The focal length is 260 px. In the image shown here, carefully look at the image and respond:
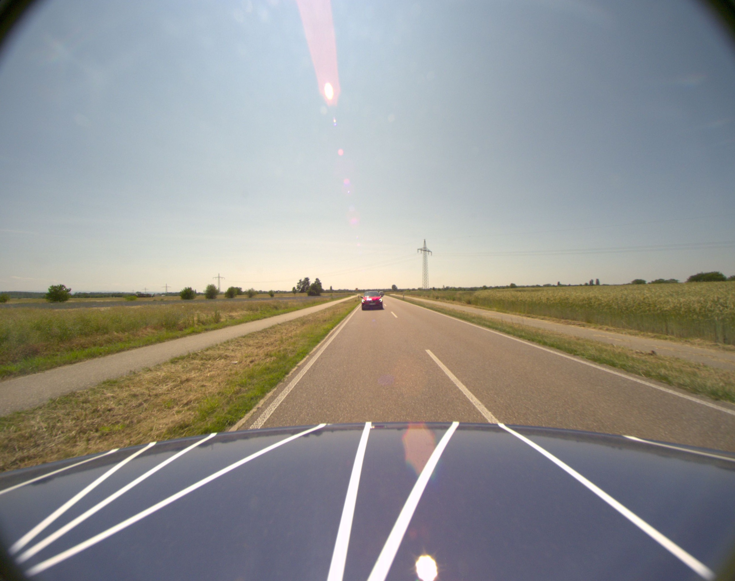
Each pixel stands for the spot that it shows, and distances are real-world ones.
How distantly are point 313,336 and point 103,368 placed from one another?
5.70 meters

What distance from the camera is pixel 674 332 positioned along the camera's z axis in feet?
31.3

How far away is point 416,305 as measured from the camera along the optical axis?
26.4 m

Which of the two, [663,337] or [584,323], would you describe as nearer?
[663,337]

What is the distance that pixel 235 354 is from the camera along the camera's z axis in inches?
315

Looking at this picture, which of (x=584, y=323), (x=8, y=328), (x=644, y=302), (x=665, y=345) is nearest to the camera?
(x=8, y=328)

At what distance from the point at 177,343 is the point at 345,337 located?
6.77 meters

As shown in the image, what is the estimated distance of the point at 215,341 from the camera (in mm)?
10197

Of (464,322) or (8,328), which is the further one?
(464,322)

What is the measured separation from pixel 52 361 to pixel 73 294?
106 metres

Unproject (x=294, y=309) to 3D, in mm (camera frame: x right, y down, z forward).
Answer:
(-7686, 1671, 26512)

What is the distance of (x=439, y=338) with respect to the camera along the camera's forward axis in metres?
8.90

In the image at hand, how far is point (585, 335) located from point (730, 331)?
11.7 feet

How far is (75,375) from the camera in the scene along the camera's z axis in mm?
6345

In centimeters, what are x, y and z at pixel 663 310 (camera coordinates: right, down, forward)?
(1143, 65, 1001)

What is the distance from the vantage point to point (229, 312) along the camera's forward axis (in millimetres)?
18586

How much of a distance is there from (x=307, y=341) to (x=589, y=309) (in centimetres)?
1439

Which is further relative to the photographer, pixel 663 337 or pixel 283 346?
pixel 663 337

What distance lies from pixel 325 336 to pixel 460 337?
16.0ft

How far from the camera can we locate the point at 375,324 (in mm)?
12916

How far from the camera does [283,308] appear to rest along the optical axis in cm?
2648

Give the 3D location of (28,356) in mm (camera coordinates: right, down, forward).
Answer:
(-9210, 1711, 6979)

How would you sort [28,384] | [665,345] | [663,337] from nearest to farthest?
[28,384] < [665,345] < [663,337]
